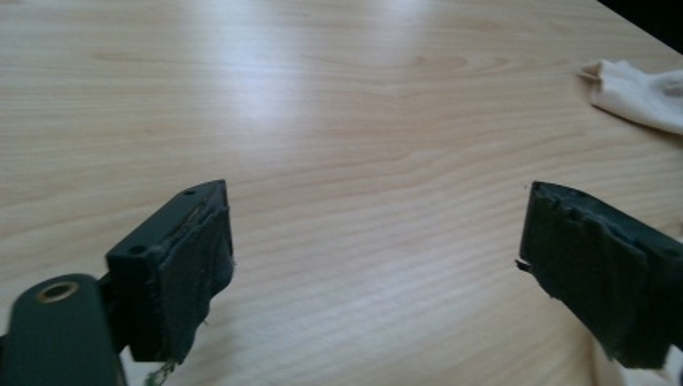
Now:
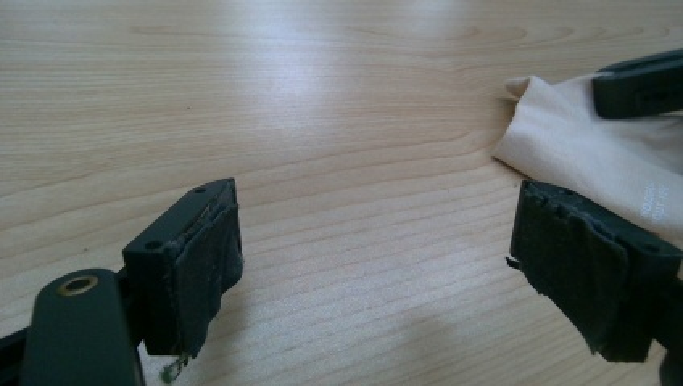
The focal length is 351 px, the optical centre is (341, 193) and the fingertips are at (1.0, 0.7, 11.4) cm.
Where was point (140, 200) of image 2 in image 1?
[101, 218]
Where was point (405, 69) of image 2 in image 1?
[354, 95]
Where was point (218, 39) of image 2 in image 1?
[179, 66]
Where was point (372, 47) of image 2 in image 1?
[325, 74]
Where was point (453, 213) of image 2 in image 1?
[394, 226]
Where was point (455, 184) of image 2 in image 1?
[396, 200]
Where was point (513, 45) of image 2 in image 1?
[454, 74]
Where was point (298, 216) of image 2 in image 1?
[254, 231]
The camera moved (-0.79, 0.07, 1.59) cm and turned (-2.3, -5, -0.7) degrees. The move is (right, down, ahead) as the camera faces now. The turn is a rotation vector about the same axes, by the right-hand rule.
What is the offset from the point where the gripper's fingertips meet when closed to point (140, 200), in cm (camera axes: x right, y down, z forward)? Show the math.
Same point in image 1: (101, 218)
Lens distortion: small
Corrected for the turn = (101, 218) rotated by (2.3, 5, 0.7) degrees = (144, 200)
Shift in x = 144 - 140 = 4 px, too small to triangulate
Estimated depth ~ 12.0 cm
Right of the camera = (x - centre x) * depth / focal length = (140 - 341) * 12.0 / 351 = -6.9 cm
Down from the camera = (y - centre y) * depth / focal length = (200 - 193) * 12.0 / 351 = 0.2 cm
Offset = (right, down, depth) - fingertips = (-6.9, 0.2, 12.0) - (1.0, 0.7, 11.4) = (-7.9, -0.5, 0.6) cm
Between the fingers? no
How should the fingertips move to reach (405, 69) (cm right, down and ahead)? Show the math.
Same point in image 1: (354, 95)
Lens distortion: small
Corrected for the turn = (354, 95) rotated by (2.3, 5, 0.7) degrees = (387, 79)
Shift in x = 387 - 405 = -18 px
Pixels from centre = 387 - 341 = 46 px
Depth = (focal length * move right - pixels from centre * move ahead) / shift = (351 * (-0.79) - 46 * 1.59) / (-18) = (-277.29 - 73.14) / (-18) = -350.43 / (-18) = 19.5 cm
Right of the camera = (x - centre x) * depth / focal length = (405 - 341) * 19.5 / 351 = 3.6 cm
Down from the camera = (y - centre y) * depth / focal length = (69 - 193) * 19.5 / 351 = -6.9 cm
Offset = (right, down, depth) - fingertips = (3.6, -6.9, 19.5) - (1.0, 0.7, 11.4) = (2.6, -7.6, 8.1) cm
Between the fingers? no
